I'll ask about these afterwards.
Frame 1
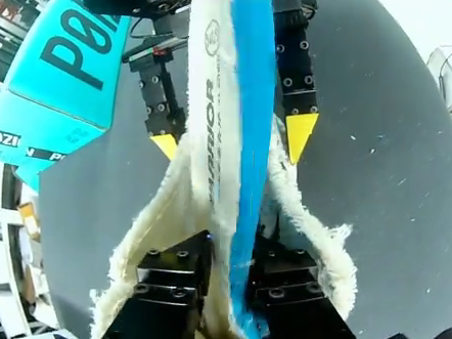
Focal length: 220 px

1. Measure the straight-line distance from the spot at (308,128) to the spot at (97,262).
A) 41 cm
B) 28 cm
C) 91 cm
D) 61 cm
B
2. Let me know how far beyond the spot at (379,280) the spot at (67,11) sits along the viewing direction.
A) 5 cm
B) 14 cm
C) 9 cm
A
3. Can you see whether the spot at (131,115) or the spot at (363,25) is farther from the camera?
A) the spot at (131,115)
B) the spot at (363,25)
A
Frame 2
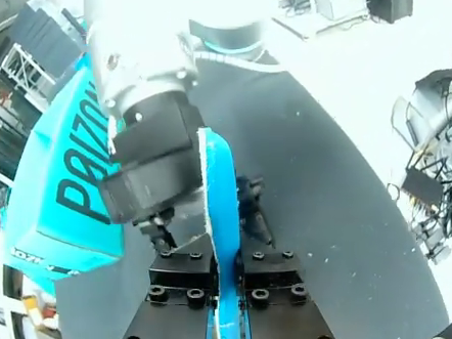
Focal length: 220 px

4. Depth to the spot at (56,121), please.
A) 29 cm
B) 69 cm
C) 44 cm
C
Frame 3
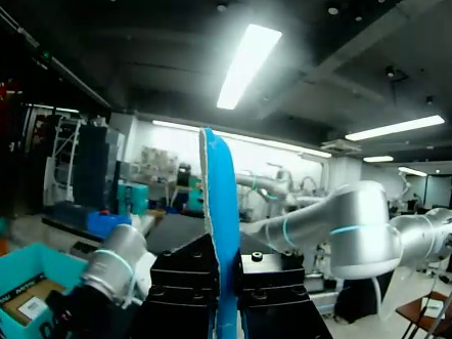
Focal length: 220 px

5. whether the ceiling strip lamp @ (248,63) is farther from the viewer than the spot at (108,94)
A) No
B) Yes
A
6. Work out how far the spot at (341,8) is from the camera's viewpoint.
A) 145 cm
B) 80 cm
A
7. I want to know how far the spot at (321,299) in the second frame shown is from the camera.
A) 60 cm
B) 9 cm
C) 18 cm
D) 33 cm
C
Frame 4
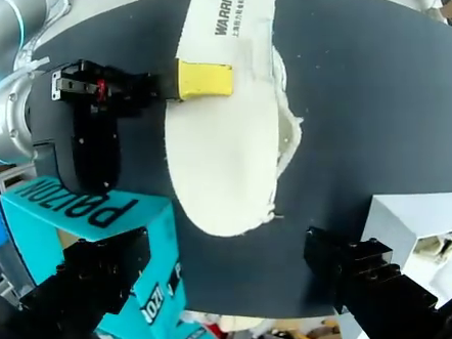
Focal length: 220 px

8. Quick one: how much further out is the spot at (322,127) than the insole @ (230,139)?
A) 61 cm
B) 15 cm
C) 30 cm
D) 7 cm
B
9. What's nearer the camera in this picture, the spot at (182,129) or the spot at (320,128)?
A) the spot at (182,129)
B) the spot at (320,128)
A
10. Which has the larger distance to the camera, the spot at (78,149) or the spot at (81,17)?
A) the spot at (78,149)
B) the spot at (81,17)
B
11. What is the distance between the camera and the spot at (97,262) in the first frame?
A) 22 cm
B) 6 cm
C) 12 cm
A
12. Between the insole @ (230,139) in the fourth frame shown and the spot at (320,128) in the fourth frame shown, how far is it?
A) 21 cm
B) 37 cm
A
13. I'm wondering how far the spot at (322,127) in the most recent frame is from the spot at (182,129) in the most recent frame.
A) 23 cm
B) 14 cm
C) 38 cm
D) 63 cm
A
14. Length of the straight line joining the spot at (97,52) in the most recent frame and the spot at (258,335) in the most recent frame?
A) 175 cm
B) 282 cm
A
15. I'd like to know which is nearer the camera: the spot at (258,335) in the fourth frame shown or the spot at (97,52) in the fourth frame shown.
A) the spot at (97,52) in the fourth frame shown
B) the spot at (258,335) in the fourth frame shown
A
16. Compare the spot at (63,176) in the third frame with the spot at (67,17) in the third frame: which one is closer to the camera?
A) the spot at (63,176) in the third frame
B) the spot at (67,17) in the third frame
B
